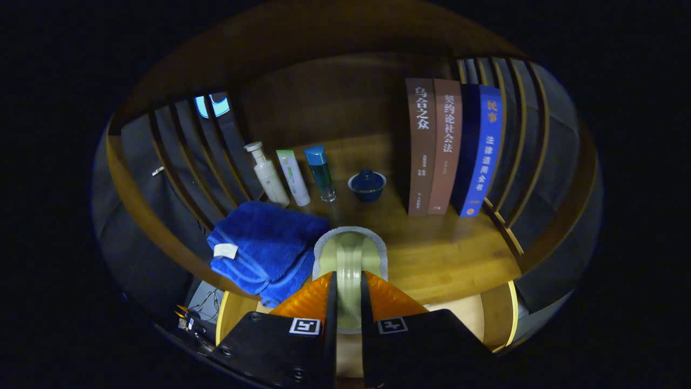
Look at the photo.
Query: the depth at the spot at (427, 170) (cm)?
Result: It's 24.5cm away.
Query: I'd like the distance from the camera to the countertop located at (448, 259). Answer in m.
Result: Looks like 0.224m.
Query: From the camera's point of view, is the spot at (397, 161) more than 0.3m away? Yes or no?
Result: Yes
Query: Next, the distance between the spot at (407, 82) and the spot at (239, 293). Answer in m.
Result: ~0.432m
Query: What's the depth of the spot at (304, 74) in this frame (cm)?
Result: About 27.1cm.
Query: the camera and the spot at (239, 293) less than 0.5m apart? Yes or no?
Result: Yes
